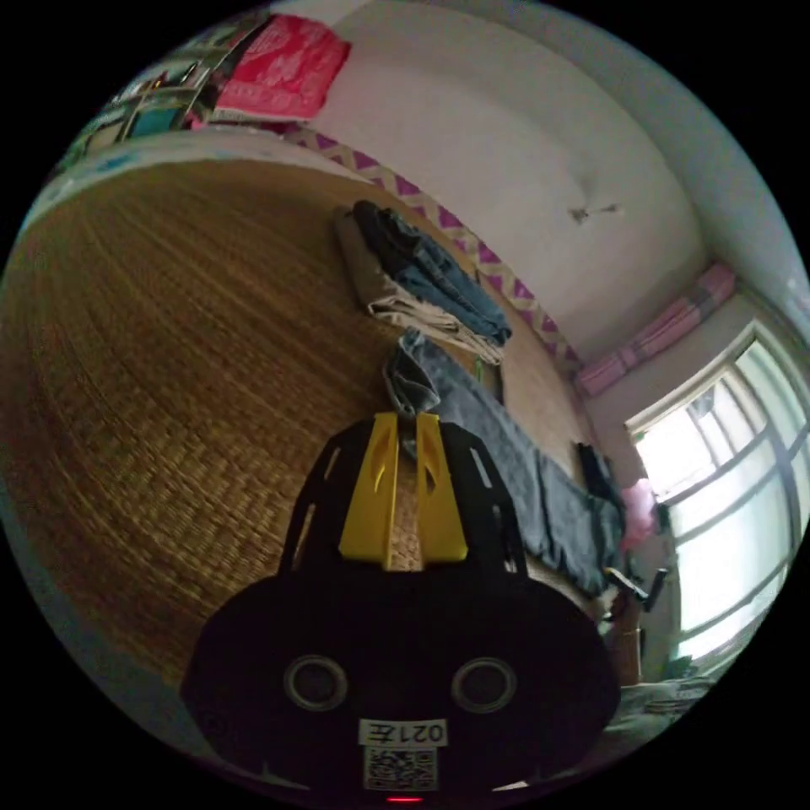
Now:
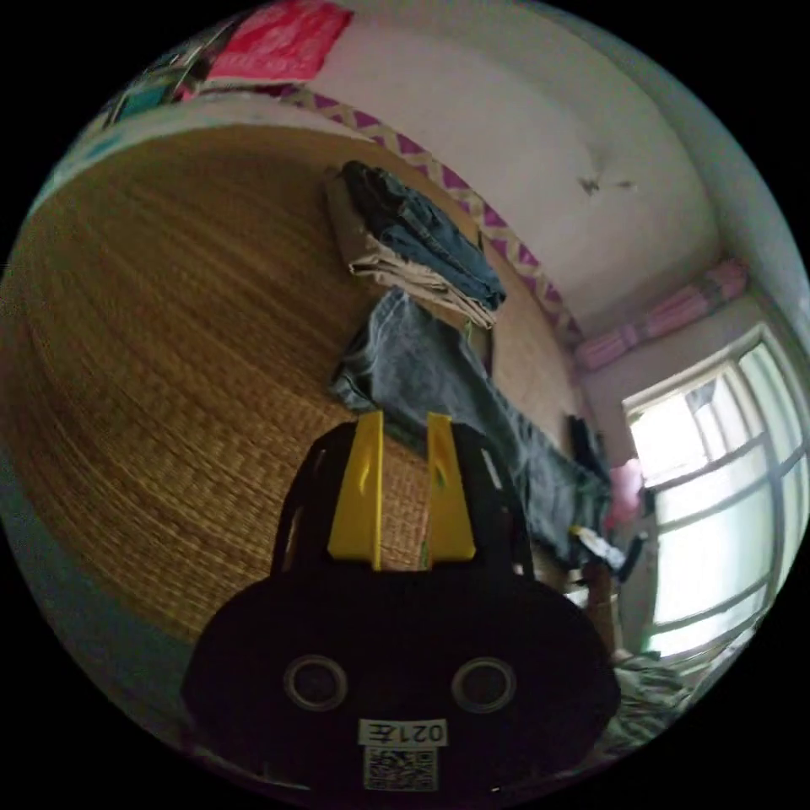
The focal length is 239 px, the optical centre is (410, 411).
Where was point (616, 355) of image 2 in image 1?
[616, 378]
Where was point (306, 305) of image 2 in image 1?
[327, 346]
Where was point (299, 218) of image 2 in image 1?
[313, 258]
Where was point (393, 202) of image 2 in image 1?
[407, 243]
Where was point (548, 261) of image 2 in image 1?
[542, 293]
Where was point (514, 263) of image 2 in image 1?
[509, 298]
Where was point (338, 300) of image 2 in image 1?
[358, 342]
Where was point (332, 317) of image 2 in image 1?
[353, 359]
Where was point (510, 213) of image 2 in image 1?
[503, 249]
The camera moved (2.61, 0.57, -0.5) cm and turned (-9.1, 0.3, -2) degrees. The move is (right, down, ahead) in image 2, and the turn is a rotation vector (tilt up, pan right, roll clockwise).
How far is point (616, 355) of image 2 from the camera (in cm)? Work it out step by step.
In image 1: (616, 378)
Lens distortion: too large to triangulate
Depth by eye ≈ 153.0 cm
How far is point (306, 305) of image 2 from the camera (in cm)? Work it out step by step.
In image 1: (327, 346)
Lens distortion: too large to triangulate
Depth by eye ≈ 22.6 cm
